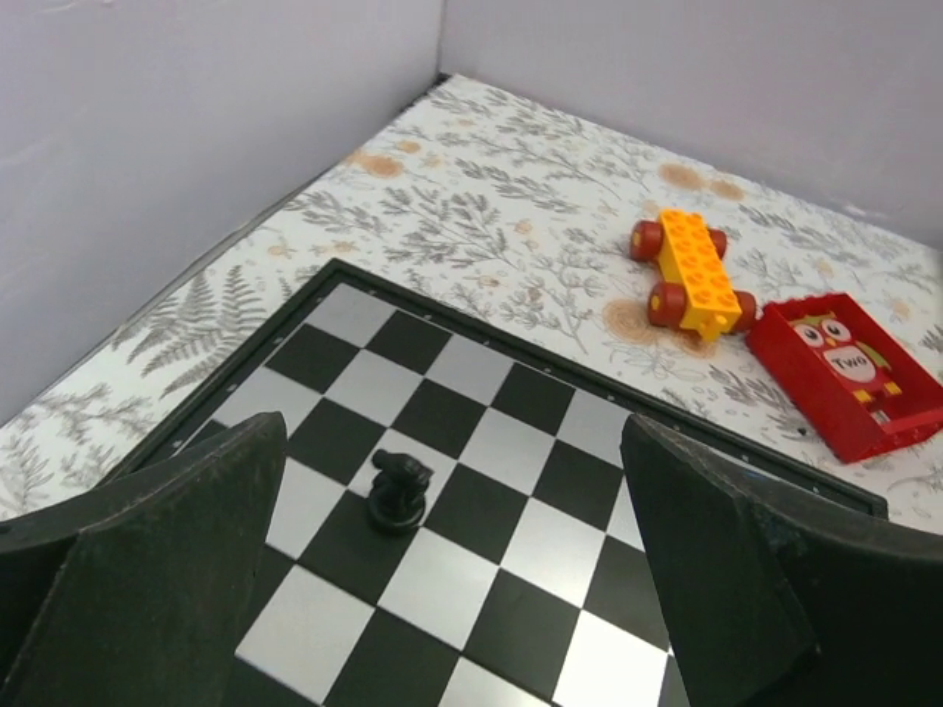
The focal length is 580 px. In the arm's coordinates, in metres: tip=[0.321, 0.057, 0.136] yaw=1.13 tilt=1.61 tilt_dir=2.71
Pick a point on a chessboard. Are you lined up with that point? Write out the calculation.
Chessboard: at (519, 600)
Going straight down, the gripper lands at: (416, 578)
Gap right in the picture ≈ 0.041 m
Gap up in the picture ≈ -0.006 m
Picture right, in the arm's axes = (cos(yaw), sin(yaw)) = (cos(1.13), sin(1.13)) = (0.427, 0.904)
Picture up, in the arm's axes = (-sin(yaw), cos(yaw)) = (-0.904, 0.427)
Move = gap right × picture right + gap up × picture up = 0.041 × (0.427, 0.904) + (-0.006) × (-0.904, 0.427) = (0.023, 0.035) m
Target = tip + move = (0.321, 0.057) + (0.023, 0.035) = (0.344, 0.092) m
Distance to move = √(0.023² + 0.035²) = 0.042 m
Lined up (within 0.02 m)? 0.042 ≥ 0.02, so no
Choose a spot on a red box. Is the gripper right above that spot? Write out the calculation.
Red box: at (859, 430)
Going straight down, the gripper lands at: (416, 578)
Gap right in the picture ≈ 0.231 m
Gap up in the picture ≈ 0.090 m
Picture right, in the arm's axes = (cos(yaw), sin(yaw)) = (cos(1.13), sin(1.13)) = (0.427, 0.904)
Picture up, in the arm's axes = (-sin(yaw), cos(yaw)) = (-0.904, 0.427)
Move = gap right × picture right + gap up × picture up = 0.231 × (0.427, 0.904) + 0.090 × (-0.904, 0.427) = (0.017, 0.247) m
Target = tip + move = (0.321, 0.057) + (0.017, 0.247) = (0.338, 0.304) m
Distance to move = √(0.017² + 0.247²) = 0.248 m
Lined up (within 0.02 m)? 0.248 ≥ 0.02, so no
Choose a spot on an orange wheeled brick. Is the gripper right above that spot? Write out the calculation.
Orange wheeled brick: at (646, 242)
Going straight down, the gripper lands at: (416, 578)
Gap right in the picture ≈ 0.144 m
Gap up in the picture ≈ 0.239 m
Picture right, in the arm's axes = (cos(yaw), sin(yaw)) = (cos(1.13), sin(1.13)) = (0.427, 0.904)
Picture up, in the arm's axes = (-sin(yaw), cos(yaw)) = (-0.904, 0.427)
Move = gap right × picture right + gap up × picture up = 0.144 × (0.427, 0.904) + 0.239 × (-0.904, 0.427) = (-0.155, 0.232) m
Target = tip + move = (0.321, 0.057) + (-0.155, 0.232) = (0.166, 0.289) m
Distance to move = √((-0.155)² + 0.232²) = 0.279 m
Lined up (within 0.02 m)? 0.279 ≥ 0.02, so no
